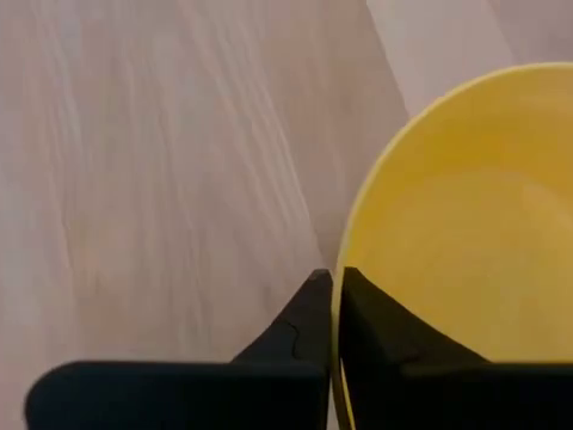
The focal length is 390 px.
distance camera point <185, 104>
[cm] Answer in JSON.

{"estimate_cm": 15.7}

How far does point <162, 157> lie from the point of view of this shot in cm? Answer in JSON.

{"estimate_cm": 15.4}

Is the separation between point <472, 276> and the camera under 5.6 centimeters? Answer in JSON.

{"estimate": false}

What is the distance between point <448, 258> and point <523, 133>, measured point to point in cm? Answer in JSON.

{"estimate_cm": 4.6}

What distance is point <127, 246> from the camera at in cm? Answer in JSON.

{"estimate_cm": 14.8}

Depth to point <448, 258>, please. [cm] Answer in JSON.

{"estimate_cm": 13.0}

